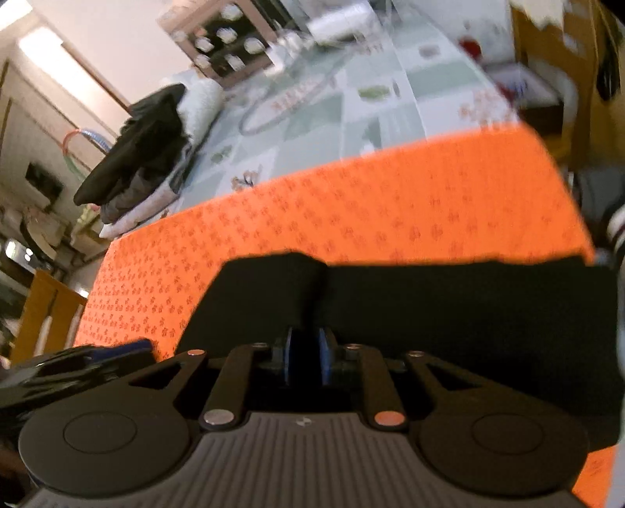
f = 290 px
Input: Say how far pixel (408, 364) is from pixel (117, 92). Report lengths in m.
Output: approx. 1.513m
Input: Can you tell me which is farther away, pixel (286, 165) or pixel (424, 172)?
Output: pixel (286, 165)
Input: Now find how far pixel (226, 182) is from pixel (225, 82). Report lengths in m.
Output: approx. 0.561m
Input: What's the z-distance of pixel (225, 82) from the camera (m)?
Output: approx. 0.744m
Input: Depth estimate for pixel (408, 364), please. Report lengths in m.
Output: approx. 0.079m
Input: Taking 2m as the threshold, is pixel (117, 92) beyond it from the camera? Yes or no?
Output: no
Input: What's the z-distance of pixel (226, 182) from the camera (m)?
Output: approx. 0.413m
